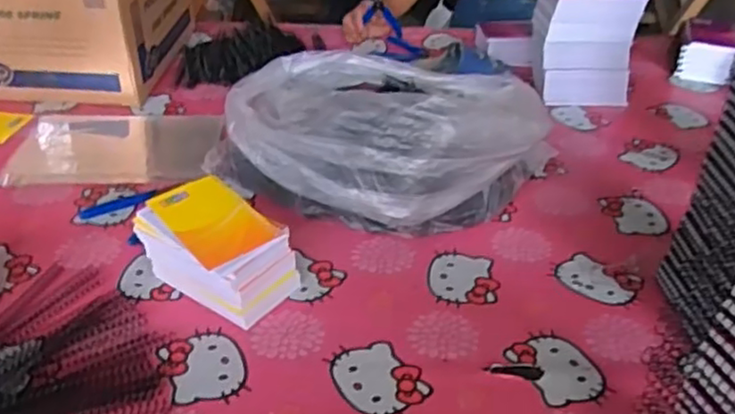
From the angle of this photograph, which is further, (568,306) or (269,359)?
(568,306)

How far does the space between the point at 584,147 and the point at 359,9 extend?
1.625ft

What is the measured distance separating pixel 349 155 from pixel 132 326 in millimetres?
288

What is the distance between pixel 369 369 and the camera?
2.036 ft

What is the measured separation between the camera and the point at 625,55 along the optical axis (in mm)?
1059

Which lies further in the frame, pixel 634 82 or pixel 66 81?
pixel 634 82

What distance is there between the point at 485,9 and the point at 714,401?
4.004 ft

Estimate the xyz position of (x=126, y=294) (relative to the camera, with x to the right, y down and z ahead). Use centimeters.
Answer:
(-24.7, 9.0, 69.5)

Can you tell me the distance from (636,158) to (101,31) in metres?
0.79

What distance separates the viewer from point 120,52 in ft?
3.25

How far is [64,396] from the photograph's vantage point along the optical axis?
0.58 metres

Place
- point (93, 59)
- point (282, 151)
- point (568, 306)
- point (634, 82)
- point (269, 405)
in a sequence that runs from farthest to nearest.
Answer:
point (634, 82)
point (93, 59)
point (282, 151)
point (568, 306)
point (269, 405)

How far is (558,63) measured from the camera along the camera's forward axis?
3.482 ft

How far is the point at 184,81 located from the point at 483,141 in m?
0.59

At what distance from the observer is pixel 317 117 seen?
0.80 meters

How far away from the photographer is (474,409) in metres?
0.59

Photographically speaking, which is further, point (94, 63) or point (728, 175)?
point (94, 63)

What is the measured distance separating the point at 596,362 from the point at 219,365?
1.151ft

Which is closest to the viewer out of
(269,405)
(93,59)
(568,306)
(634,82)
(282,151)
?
(269,405)

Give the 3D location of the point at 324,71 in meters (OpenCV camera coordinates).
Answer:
(-0.061, -0.192, 0.961)

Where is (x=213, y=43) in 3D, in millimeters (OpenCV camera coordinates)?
(-280, -298, 1232)

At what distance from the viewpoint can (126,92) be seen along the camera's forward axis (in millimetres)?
1033

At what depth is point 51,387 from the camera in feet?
1.94
